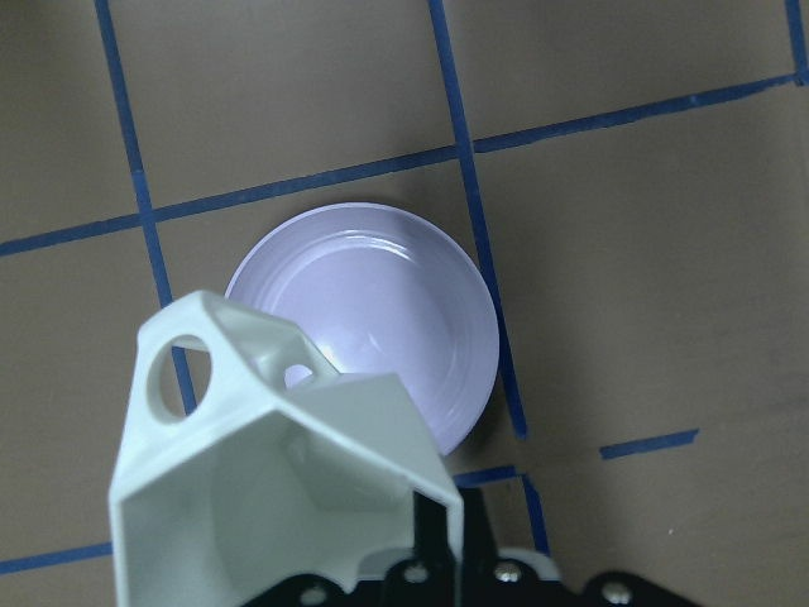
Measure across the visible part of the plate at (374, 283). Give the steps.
Physical size ≈ 18.3 cm
Edges: (282, 225), (494, 379)
Size in the image = √((494 - 282)² + (379 - 225)²) = 262 px
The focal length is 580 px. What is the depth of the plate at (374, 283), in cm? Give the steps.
Distance = focal length × physical size / size in the image = 580 × 18.3 / 262 = 40.5 cm
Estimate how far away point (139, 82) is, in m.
0.424
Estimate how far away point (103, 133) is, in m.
0.428
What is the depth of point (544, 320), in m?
0.431
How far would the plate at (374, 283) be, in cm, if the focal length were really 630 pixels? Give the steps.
Distance = focal length × physical size / size in the image = 630 × 18.3 / 262 = 44.0 cm
